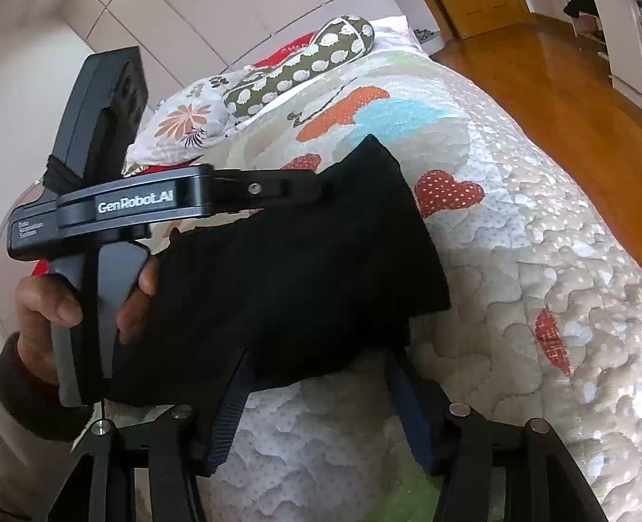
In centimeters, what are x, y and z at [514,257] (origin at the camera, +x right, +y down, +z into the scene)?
(9.6, -0.3, 12.3)

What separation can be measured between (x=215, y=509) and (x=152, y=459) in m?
0.102

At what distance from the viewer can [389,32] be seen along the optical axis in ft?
2.219

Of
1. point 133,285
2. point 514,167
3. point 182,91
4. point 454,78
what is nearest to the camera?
point 133,285

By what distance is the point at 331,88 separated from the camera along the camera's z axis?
1.389ft

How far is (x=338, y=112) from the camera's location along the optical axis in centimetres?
30.0

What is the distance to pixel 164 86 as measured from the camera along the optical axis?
191.2 cm

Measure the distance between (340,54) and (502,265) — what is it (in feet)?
1.985

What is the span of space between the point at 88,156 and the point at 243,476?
17.2cm

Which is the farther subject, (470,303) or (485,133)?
(485,133)

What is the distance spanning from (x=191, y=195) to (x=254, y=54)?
226.2 centimetres

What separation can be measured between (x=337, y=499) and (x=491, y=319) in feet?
0.327

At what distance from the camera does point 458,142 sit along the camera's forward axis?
0.192 m

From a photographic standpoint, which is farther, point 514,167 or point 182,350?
point 182,350

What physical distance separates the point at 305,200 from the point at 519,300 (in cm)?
11.3

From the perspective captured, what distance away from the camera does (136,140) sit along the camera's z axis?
74.5 cm

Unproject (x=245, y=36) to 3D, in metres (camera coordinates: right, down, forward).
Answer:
(-0.532, -1.638, 1.606)

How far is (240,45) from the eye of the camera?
166.5 cm

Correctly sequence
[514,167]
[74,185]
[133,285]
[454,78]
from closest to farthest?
1. [74,185]
2. [133,285]
3. [514,167]
4. [454,78]

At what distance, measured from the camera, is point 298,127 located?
372 mm

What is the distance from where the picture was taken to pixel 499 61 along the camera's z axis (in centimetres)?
128.6

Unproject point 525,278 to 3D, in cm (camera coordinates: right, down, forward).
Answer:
(9.7, 0.7, 11.4)
